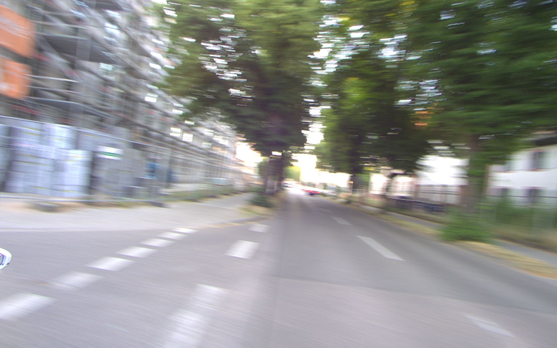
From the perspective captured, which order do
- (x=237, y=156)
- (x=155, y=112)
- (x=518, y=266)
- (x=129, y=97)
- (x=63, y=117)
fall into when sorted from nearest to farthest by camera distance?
(x=518, y=266) < (x=63, y=117) < (x=129, y=97) < (x=155, y=112) < (x=237, y=156)

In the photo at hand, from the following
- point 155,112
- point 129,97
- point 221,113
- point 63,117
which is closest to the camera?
point 221,113

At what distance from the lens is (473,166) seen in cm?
1091

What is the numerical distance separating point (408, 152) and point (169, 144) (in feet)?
83.0

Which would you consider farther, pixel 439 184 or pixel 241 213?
pixel 439 184

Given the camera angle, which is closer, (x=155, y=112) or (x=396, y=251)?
(x=396, y=251)

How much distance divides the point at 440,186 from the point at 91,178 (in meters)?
37.9

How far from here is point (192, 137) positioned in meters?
39.5

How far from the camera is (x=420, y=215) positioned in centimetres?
2342

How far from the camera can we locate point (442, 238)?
36.0 feet

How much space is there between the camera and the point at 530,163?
2349cm

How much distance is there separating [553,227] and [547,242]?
2.61 m

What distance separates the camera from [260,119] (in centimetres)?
1452

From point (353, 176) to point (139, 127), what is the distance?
22617 millimetres

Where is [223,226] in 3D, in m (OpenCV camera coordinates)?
(-1.73, 1.32, 8.75)

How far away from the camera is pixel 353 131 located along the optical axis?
99.3ft

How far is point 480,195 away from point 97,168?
15499 millimetres

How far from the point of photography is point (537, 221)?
14.8 metres

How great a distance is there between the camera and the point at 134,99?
75.7 ft

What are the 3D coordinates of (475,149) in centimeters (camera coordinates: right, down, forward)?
(763, -120, 1113)

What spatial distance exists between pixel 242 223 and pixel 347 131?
21227 millimetres

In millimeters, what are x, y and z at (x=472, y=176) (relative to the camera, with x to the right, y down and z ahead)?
(7336, -180, 10916)

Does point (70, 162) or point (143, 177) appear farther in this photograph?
point (143, 177)
